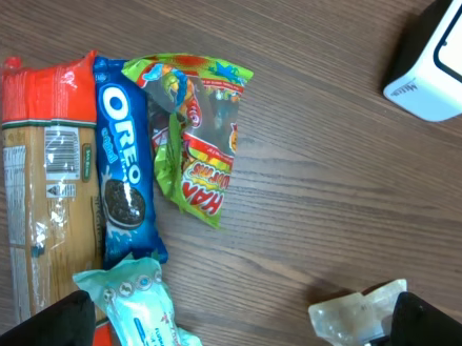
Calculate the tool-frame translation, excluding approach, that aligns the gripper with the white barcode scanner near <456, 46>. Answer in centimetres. The gripper should go 22.8 cm right and 5.1 cm up.
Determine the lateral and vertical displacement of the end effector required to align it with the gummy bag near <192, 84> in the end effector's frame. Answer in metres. The alignment correction needed for the gummy bag near <192, 84> in the gripper's frame is 0.039 m left and 0.025 m up.
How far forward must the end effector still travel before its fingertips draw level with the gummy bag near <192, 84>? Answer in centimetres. 22.5 cm along the approach axis.
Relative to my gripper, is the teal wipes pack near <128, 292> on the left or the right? Left.
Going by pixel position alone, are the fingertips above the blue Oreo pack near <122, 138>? No.
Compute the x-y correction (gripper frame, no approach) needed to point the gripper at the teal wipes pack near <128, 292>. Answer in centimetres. Aligning the claw with the teal wipes pack near <128, 292> in the tool frame takes 9.4 cm left and 13.5 cm down.
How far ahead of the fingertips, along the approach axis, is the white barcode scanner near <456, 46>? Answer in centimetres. About 31.5 cm.
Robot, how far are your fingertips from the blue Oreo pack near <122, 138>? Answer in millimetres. Around 245 mm, I'd say.
